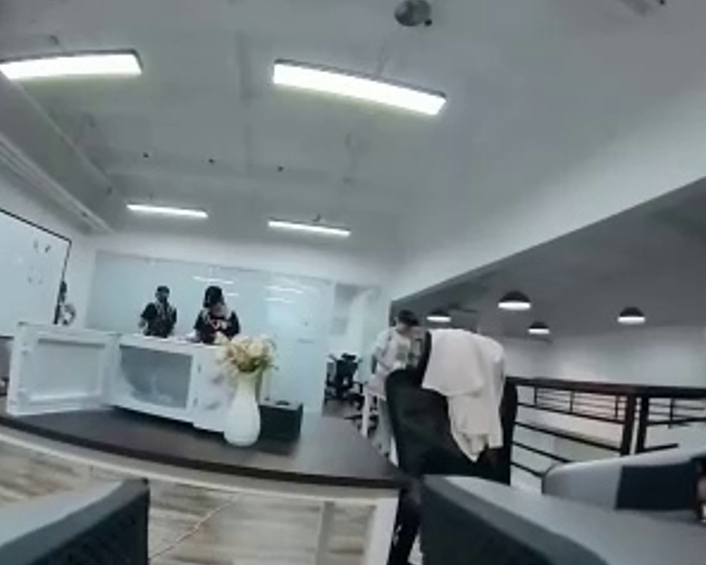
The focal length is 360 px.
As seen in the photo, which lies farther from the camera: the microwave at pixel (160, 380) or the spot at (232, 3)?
the spot at (232, 3)
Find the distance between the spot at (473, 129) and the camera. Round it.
4.1 metres
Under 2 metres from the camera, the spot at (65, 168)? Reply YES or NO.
NO
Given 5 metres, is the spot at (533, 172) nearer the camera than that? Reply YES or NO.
YES
